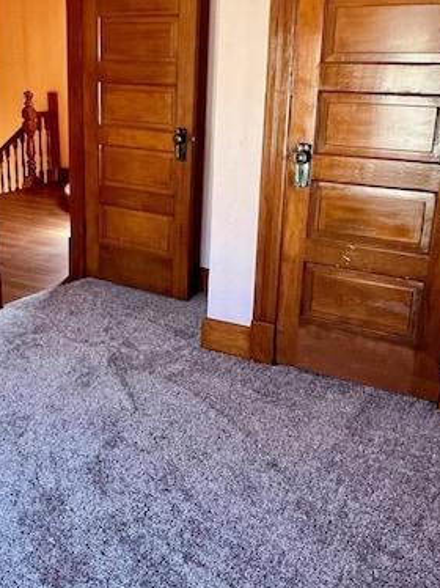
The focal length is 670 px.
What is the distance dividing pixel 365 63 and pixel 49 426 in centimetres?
194

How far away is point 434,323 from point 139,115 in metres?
2.11

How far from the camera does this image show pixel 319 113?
2.92m

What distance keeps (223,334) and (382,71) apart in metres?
1.41

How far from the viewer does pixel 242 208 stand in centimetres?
322

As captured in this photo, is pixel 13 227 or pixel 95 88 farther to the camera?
pixel 13 227

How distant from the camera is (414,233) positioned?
2.88 metres

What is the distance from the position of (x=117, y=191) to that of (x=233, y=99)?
132 cm

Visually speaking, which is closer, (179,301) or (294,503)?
(294,503)

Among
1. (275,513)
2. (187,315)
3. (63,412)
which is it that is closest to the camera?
(275,513)

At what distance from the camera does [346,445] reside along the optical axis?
8.57ft

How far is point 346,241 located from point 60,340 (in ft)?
4.99

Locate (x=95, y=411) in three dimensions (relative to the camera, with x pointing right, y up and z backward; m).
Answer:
(-0.53, -0.48, -2.75)

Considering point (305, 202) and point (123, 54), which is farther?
point (123, 54)

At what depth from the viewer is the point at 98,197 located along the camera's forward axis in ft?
14.1

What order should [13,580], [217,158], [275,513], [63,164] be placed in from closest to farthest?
[13,580] < [275,513] < [217,158] < [63,164]

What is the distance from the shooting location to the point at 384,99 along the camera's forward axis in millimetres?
2789

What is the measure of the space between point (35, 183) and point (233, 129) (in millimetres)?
5001

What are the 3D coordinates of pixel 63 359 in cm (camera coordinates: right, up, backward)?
(-77, -32, -322)

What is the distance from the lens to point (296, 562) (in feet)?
6.47

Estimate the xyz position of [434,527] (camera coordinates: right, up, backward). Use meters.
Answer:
(0.66, -0.73, -2.18)

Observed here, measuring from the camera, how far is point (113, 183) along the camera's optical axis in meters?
4.19

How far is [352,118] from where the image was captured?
2870mm
